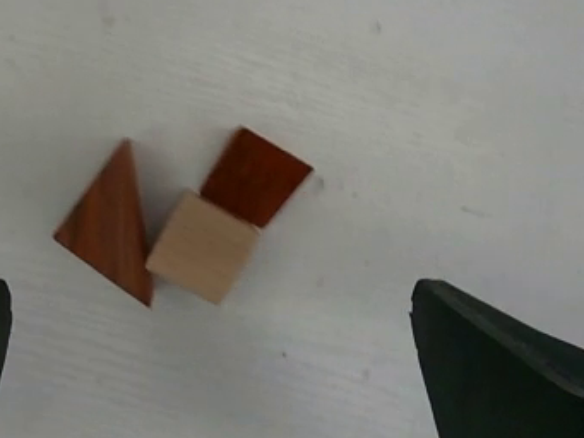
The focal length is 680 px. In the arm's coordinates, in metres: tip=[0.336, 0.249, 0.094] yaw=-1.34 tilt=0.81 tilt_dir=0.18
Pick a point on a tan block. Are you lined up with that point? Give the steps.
Tan block: at (201, 252)
Going straight down, the gripper lands at: (206, 239)
Offset right in the image ≈ -0.002 m
Offset up in the image ≈ -0.005 m
Image right, in the arm's axes = (cos(yaw), sin(yaw)) = (cos(-1.34), sin(-1.34)) = (0.229, -0.973)
Image up, in the arm's axes = (-sin(yaw), cos(yaw)) = (0.973, 0.229)
Move = offset right × image right + offset up × image up = -0.002 × (0.229, -0.973) + (-0.005) × (0.973, 0.229) = (-0.005, 0.001) m
Target = tip + move = (0.336, 0.249) + (-0.005, 0.001) = (0.331, 0.250) m
Length of the move = √((-0.005)² + 0.001²) = 0.005 m
Lined up (within 0.02 m)? 0.005 < 0.02, so yes
